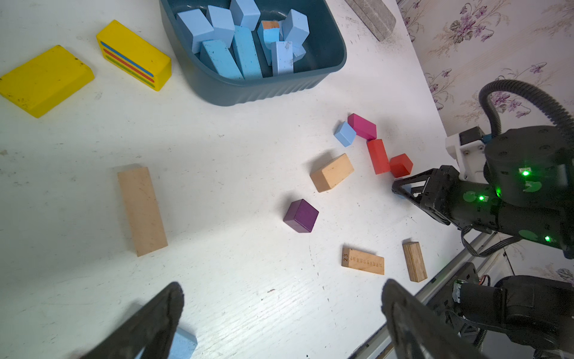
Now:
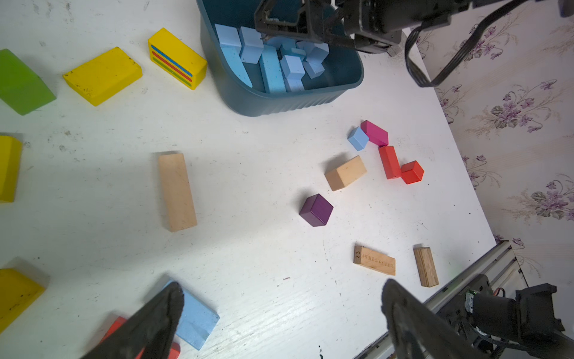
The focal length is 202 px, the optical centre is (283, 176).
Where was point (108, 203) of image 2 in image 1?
[61, 231]
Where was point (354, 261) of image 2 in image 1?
[342, 264]
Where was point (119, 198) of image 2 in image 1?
[75, 223]
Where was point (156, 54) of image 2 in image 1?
[108, 52]
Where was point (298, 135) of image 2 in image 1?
[280, 135]
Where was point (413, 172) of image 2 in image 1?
[402, 165]
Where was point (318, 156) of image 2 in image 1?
[302, 156]
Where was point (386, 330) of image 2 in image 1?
[375, 330]
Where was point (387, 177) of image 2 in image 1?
[376, 172]
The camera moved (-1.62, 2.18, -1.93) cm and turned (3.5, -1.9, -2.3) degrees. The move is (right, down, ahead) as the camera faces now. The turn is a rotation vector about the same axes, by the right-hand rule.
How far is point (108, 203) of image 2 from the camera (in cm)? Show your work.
In image 1: (61, 231)
Lens distortion: small
Corrected for the turn = (61, 231) rotated by (-3.5, 1.9, 2.3) degrees = (70, 234)
Parallax in x = 70 - 108 = -38 px
Pixels from centre = 70 - 283 = -213 px
Depth = (focal length · move right - pixels from centre · move ahead) / parallax = (202 · (-1.62) - (-213) · (-1.93)) / (-38) = (-327.24 - 411.09) / (-38) = -738.33 / (-38) = 19.4 cm
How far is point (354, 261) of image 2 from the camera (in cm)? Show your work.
In image 1: (342, 264)
Lens distortion: small
Corrected for the turn = (342, 264) rotated by (-3.5, 1.9, 2.3) degrees = (347, 283)
Parallax in y = 283 - 261 = 22 px
Pixels from centre = 283 - 176 = 107 px
Depth = (focal length · move down - pixels from centre · move ahead) / parallax = (202 · 2.18 - 107 · (-1.93)) / 22 = (440.36 - (-206.51)) / 22 = 646.87 / 22 = 29.4 cm
